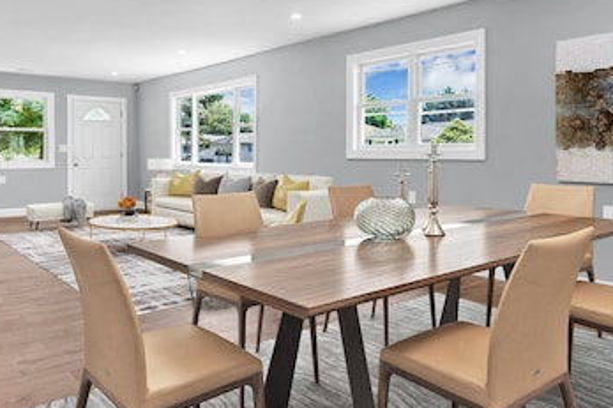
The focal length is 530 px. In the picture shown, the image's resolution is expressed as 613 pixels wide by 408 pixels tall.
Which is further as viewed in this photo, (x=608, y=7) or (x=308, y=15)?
(x=308, y=15)

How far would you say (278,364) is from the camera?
2275 mm

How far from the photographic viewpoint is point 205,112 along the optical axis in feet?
27.0

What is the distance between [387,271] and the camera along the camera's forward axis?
1.64 meters

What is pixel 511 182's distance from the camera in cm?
441

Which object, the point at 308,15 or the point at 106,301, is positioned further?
the point at 308,15

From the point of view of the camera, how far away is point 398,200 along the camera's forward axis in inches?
86.7

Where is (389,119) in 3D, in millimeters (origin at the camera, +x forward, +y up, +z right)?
(5394, 885, 847)

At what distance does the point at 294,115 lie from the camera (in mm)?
6398

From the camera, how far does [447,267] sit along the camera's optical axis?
1.68 m

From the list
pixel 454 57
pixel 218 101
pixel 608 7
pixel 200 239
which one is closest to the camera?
pixel 200 239

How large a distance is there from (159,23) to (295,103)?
1.87 metres

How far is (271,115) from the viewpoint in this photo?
22.2 feet

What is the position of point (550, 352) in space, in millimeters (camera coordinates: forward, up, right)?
(1620, -425, 709)

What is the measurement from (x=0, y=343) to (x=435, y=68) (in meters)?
4.08

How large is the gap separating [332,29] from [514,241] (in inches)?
158

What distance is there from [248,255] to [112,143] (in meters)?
8.70

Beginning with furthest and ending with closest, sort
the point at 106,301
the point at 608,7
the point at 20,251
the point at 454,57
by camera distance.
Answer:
the point at 20,251 > the point at 454,57 > the point at 608,7 > the point at 106,301

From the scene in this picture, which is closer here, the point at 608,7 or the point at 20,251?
the point at 608,7

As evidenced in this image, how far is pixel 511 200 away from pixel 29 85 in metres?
7.95

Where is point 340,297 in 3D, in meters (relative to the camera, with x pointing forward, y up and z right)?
(1.34, -0.23, 0.08)

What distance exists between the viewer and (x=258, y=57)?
6.86 m

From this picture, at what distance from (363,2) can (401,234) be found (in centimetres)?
302
